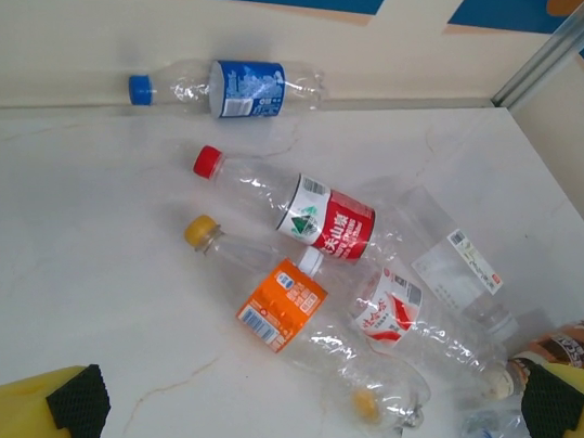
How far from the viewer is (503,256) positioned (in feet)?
1.852

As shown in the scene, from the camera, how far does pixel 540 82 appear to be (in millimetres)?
742

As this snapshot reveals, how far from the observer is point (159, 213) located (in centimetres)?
42.6

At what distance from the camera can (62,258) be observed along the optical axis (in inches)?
14.66

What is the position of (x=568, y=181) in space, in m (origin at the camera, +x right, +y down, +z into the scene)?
(0.488, -0.066, 0.732)

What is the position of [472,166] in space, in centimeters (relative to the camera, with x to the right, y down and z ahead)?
(27.7, -8.0, 64.4)

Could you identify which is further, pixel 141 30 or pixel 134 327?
pixel 141 30

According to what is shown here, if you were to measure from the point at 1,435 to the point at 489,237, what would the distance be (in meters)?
0.599

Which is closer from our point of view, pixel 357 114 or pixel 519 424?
pixel 519 424

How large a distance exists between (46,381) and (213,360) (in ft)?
0.989

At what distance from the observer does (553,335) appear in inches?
18.21

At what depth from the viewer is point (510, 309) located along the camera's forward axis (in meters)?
0.520

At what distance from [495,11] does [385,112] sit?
20.2 centimetres

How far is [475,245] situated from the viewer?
55.7 cm

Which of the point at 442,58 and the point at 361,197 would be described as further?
the point at 442,58

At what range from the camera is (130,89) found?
446 mm

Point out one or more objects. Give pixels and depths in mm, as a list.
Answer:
- blue-labelled bottle (251, 85): 488 mm
- orange-labelled bottle (284, 305): 346 mm
- red-labelled bottle (326, 221): 431 mm

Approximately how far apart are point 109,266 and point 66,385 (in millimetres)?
324
